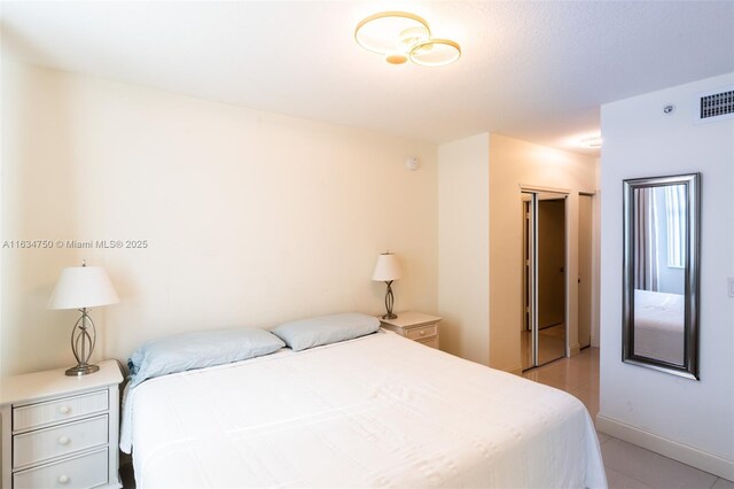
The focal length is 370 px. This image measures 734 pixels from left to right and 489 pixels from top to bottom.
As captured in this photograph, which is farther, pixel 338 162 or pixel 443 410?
pixel 338 162

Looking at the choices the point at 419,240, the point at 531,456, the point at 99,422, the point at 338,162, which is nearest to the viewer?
the point at 531,456

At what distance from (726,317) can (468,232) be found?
2057mm

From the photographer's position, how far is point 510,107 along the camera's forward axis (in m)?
2.95

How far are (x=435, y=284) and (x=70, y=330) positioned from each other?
3.27 meters

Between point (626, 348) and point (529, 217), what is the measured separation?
5.98 ft

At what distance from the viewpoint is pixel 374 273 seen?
358cm

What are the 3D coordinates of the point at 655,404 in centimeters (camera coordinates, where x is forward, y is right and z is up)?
(266, 209, -116)

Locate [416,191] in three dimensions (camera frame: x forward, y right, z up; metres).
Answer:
(4.06, 0.55, 0.59)

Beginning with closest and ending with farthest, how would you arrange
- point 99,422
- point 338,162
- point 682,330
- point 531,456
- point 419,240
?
point 531,456, point 99,422, point 682,330, point 338,162, point 419,240

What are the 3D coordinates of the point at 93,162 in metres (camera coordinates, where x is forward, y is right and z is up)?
(2.39, -1.78, 0.53)

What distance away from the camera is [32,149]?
2217 mm

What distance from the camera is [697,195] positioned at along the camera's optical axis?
241 cm

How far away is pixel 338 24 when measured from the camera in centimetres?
179

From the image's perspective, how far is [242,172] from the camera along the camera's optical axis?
2924 mm

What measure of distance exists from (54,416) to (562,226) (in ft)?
16.8

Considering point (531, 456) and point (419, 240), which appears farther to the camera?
point (419, 240)

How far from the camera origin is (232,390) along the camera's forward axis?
2.04 m

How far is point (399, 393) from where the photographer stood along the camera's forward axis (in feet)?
6.57

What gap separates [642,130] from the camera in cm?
269

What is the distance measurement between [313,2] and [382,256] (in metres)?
2.30

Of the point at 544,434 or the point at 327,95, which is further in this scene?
the point at 327,95

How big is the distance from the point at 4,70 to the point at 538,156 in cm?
453
